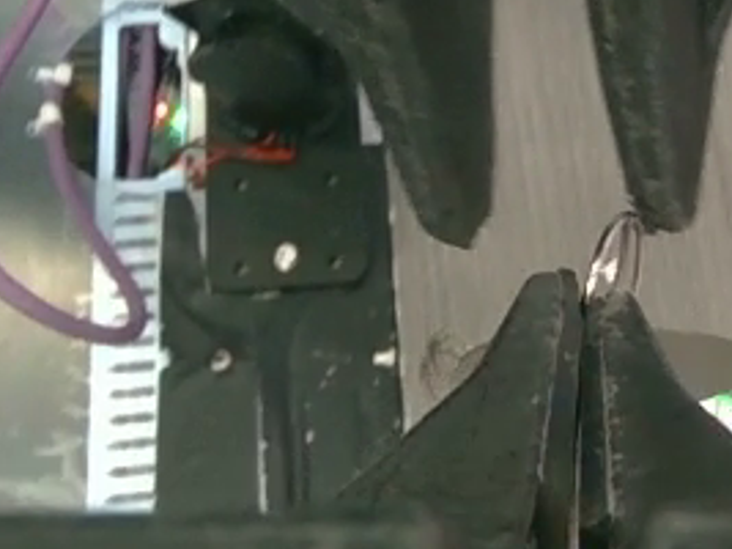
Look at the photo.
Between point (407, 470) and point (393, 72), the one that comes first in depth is point (407, 470).
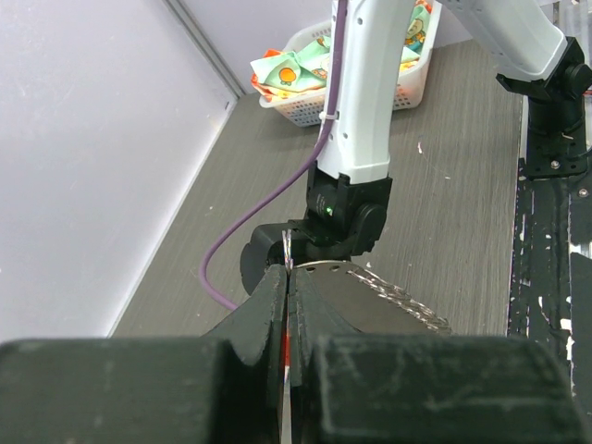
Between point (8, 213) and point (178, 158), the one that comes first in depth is point (8, 213).
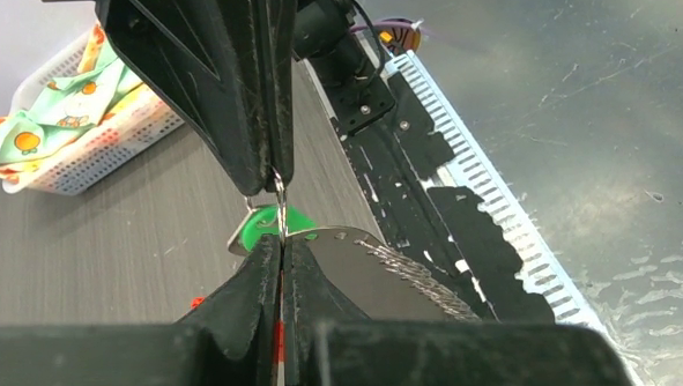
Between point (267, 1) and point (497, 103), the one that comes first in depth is point (267, 1).
